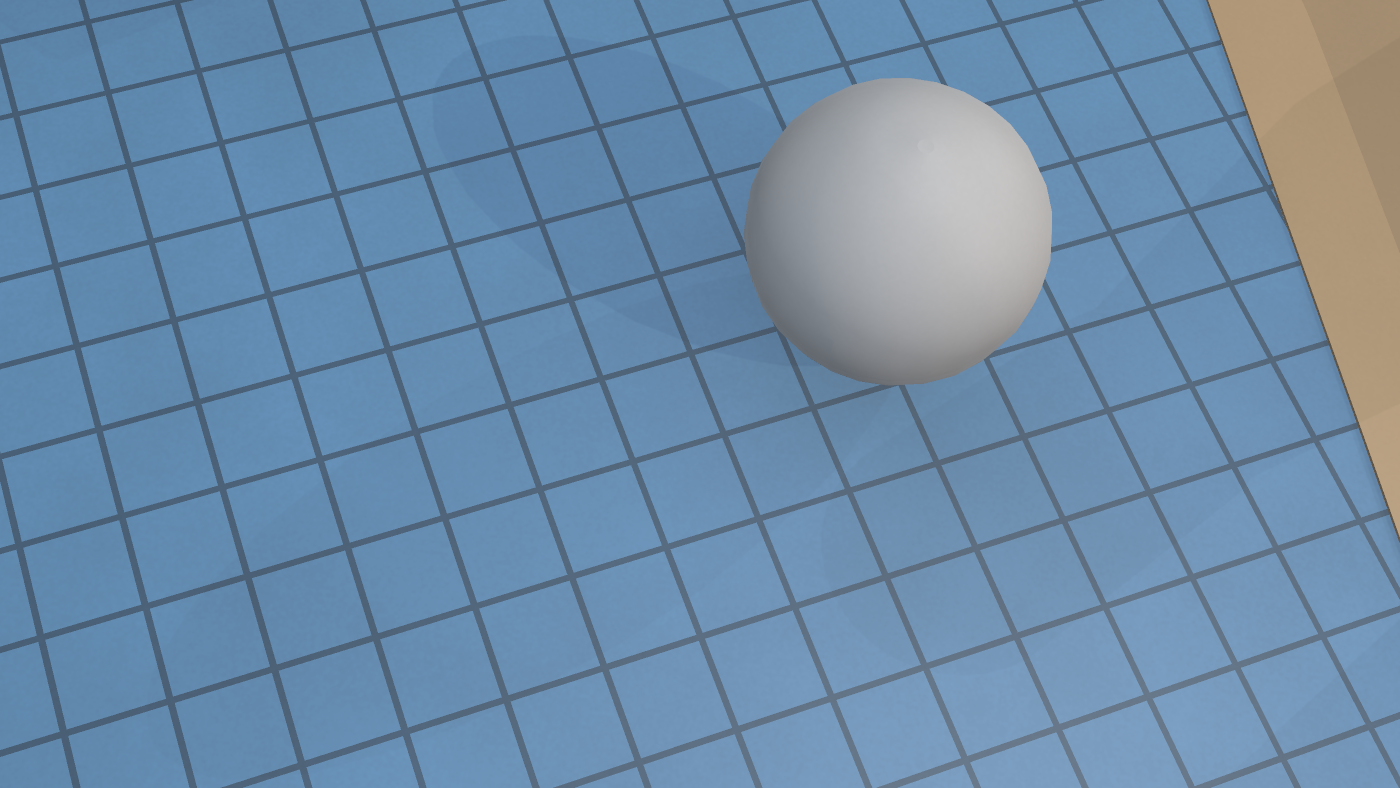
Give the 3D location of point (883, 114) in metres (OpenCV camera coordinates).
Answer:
(0.025, -0.039, 0.277)

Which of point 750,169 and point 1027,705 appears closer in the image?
point 1027,705

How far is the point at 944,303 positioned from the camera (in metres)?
0.27

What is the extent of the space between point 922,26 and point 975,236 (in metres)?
0.08

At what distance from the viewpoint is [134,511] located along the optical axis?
11.30 inches

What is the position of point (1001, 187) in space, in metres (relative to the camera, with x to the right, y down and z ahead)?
(0.042, -0.028, 0.275)

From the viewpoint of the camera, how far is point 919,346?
279 mm

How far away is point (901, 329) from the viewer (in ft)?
0.91

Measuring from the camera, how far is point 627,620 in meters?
0.29

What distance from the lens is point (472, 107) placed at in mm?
324

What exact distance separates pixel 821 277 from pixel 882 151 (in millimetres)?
19

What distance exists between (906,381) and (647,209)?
0.182 ft

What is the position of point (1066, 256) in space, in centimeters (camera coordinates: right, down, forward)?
(5.9, -2.2, 32.1)

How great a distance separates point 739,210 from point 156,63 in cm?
9.7

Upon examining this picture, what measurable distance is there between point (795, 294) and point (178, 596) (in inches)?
3.82

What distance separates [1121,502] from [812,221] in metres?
0.07

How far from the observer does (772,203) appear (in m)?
0.28

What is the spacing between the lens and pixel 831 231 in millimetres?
273

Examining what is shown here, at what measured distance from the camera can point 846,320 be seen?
0.28 m

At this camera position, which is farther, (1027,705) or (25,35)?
(25,35)
